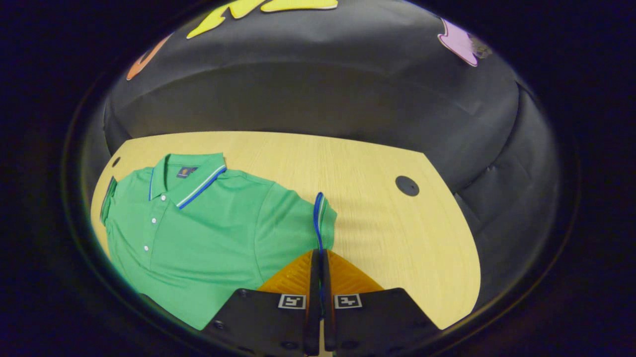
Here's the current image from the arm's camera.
point (219, 183) depth value (centimeters): 21.0
lens-to-point (298, 249) distance (centimeters): 16.5
point (210, 205)-to-point (345, 150) depth gap (centimeters): 14.5
shallower of point (327, 168) and point (405, 135): point (327, 168)
sensor-to-point (358, 73) distance (centimeters): 22.2
